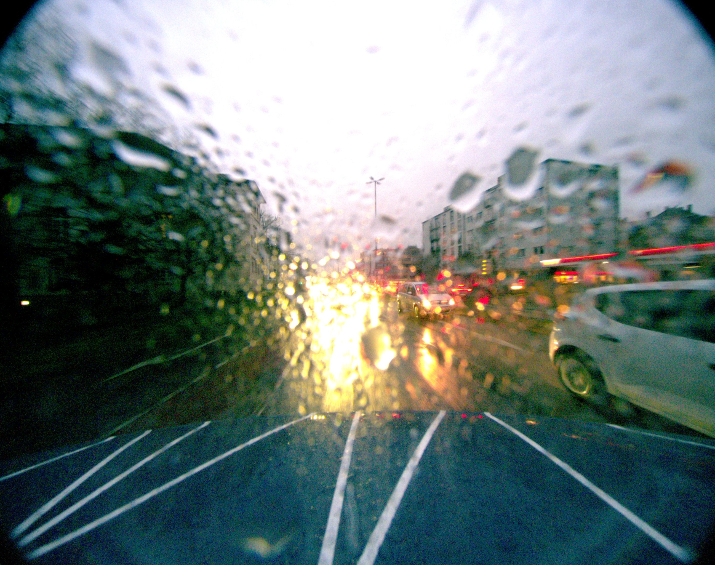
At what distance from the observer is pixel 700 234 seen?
59.7 m

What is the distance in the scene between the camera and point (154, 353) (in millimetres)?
6831

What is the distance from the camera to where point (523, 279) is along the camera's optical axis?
33840 mm

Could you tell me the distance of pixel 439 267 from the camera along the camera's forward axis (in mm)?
61887

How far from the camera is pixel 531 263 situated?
1478 inches

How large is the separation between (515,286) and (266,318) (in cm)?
3280

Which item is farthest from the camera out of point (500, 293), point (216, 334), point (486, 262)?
point (486, 262)

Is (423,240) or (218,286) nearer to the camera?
(218,286)

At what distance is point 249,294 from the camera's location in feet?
88.7

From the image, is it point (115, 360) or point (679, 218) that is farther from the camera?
point (679, 218)

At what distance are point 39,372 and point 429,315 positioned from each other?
11.4 m

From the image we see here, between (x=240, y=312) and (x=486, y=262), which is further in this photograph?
(x=486, y=262)

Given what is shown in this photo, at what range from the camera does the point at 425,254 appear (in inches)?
2703

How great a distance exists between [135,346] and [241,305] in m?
13.9

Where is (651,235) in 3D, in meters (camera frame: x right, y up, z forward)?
(74.94, 12.80, 64.21)

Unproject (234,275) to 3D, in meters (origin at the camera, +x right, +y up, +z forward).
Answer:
(-13.35, 1.07, 27.04)

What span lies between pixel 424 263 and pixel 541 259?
112 feet

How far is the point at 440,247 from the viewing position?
61.3 m

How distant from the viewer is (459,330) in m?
8.15

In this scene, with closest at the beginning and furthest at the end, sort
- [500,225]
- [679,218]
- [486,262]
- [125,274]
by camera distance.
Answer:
[125,274], [486,262], [500,225], [679,218]

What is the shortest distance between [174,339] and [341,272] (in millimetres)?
7961

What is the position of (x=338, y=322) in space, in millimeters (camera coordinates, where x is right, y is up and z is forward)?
(-1103, -2047, 13751)

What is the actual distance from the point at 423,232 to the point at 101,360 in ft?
228
